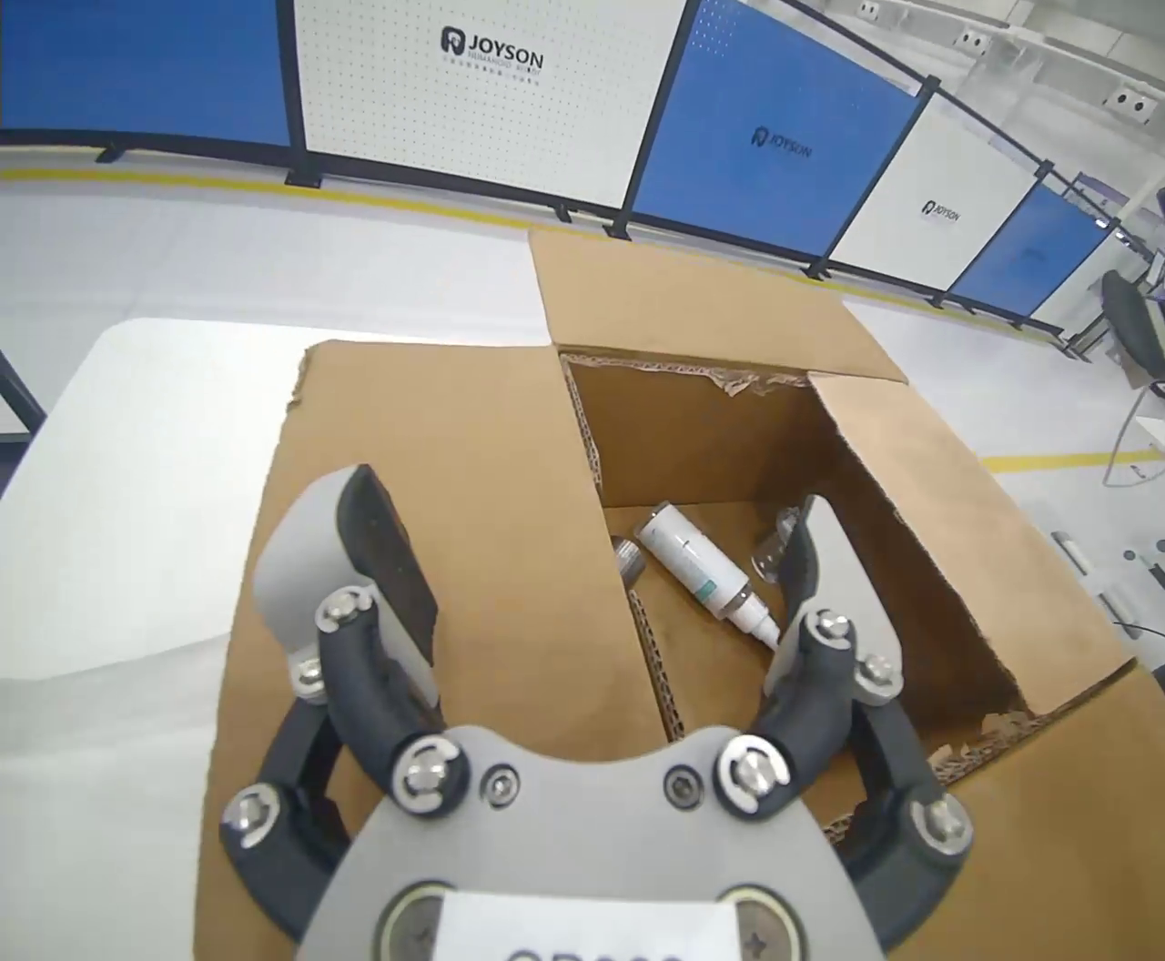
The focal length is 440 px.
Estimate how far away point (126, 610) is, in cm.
23.7
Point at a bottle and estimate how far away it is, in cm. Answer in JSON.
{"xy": [700, 567], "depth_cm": 32.3}
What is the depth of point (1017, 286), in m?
3.498
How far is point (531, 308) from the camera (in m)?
1.738
